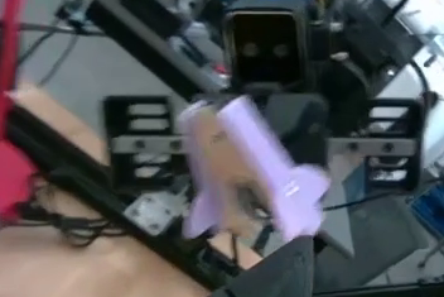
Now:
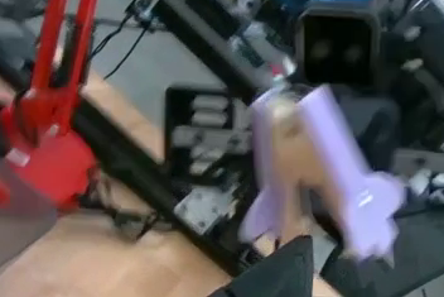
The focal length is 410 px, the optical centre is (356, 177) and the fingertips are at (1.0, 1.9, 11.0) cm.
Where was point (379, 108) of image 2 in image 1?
[307, 102]
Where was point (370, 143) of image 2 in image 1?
[301, 136]
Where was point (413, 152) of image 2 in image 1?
[344, 139]
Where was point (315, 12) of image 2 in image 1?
[243, 10]
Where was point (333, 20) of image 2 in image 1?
[262, 18]
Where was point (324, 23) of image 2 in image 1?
[253, 21]
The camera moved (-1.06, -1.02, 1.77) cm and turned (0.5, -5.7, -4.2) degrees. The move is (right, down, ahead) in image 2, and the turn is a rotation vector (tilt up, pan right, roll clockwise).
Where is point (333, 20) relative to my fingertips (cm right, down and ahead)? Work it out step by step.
Same point in image 1: (262, 18)
Lens distortion: small
With the camera's turn undone = (262, 18) rotated by (-0.5, 5.7, 4.2) degrees = (316, 20)
Disparity in x = 316 - 333 = -17 px
Pixels from centre = 316 - 356 = -40 px
Depth = (focal length * move right - pixels from centre * move ahead) / disparity = (410 * (-1.06) - (-40) * 1.77) / (-17) = (-434.6 - (-70.8)) / (-17) = -363.8 / (-17) = 21.4 cm
Right of the camera = (x - centre x) * depth / focal length = (333 - 356) * 21.4 / 410 = -1.2 cm
Down from the camera = (y - centre y) * depth / focal length = (20 - 177) * 21.4 / 410 = -8.2 cm
From the fingertips = (right, down, depth) - fingertips = (-1.2, -8.2, 21.4) - (1.0, 1.9, 11.0) = (-2.2, -10.1, 10.4) cm
Between the fingers? no
